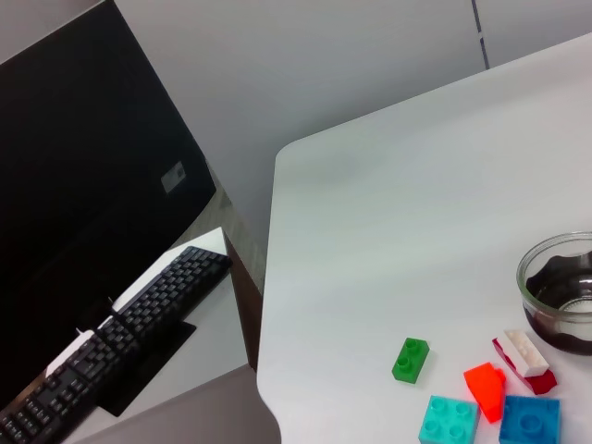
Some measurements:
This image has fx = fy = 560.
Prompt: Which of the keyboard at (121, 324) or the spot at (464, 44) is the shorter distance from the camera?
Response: The spot at (464, 44).

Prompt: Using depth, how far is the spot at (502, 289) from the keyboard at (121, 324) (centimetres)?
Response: 60.2 centimetres.

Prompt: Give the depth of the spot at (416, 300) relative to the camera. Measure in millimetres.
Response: 452 millimetres.

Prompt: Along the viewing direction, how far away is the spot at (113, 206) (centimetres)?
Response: 80.4 centimetres.

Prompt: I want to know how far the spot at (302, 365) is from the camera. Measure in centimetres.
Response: 44.7 centimetres.

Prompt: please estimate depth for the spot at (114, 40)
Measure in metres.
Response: 0.771 metres.

